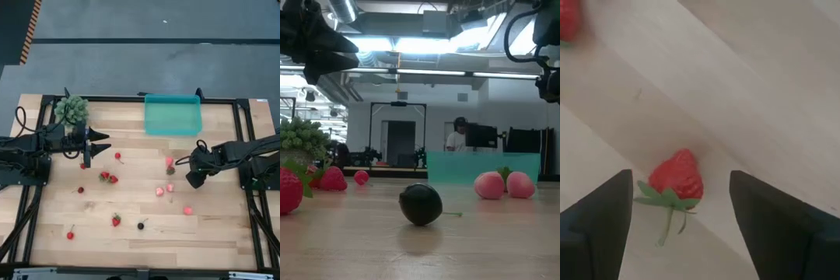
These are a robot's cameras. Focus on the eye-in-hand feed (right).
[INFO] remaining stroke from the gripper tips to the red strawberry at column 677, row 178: 1.0 in
